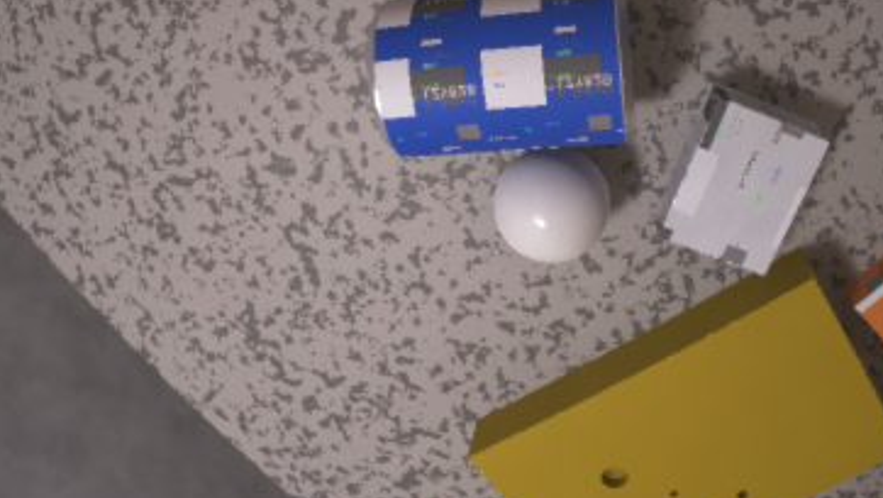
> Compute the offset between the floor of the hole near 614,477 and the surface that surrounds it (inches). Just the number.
0.3
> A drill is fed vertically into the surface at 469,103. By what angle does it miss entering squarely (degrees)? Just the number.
10
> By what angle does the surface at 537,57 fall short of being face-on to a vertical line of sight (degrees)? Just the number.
17
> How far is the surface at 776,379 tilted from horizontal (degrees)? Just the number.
0
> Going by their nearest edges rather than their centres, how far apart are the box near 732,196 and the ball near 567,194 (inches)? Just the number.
1.0
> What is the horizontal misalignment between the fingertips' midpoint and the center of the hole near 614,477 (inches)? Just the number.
8.7
